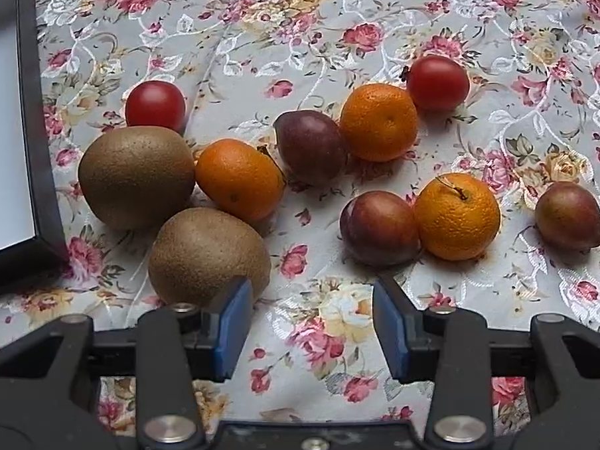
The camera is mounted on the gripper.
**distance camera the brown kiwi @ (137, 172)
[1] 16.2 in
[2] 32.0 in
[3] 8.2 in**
[3] 8.2 in

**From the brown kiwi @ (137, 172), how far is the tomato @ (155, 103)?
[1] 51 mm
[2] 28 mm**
[1] 51 mm

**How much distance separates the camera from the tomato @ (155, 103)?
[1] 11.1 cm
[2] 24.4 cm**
[2] 24.4 cm

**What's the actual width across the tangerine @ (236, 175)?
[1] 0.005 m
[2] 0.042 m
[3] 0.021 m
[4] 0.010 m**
[2] 0.042 m

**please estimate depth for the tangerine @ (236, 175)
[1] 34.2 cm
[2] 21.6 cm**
[2] 21.6 cm

